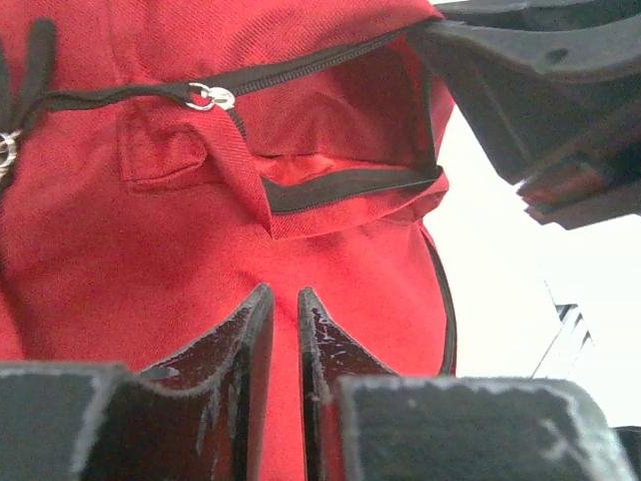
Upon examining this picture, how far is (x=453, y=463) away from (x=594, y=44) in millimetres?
128

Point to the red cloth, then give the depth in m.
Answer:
[129, 230], 0.177 m

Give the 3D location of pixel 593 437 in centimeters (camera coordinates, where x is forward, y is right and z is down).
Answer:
(3.2, 2.0, 1.4)

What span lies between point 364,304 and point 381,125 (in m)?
0.106

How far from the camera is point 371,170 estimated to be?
24.0cm

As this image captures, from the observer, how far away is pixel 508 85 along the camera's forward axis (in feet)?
0.512

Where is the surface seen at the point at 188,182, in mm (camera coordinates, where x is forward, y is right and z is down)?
(188, -58, -25)

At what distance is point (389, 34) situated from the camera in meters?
0.174

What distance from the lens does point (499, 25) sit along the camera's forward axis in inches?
6.40

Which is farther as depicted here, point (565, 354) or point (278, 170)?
point (565, 354)

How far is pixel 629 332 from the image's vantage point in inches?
23.73

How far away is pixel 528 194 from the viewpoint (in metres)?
0.175

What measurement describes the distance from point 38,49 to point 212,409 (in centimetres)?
15.9

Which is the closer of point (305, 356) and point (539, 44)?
point (305, 356)

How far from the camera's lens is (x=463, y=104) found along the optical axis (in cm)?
18.6

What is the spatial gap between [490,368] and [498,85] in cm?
36.1

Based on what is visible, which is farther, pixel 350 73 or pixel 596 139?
pixel 350 73

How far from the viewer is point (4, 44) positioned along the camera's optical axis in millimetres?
151
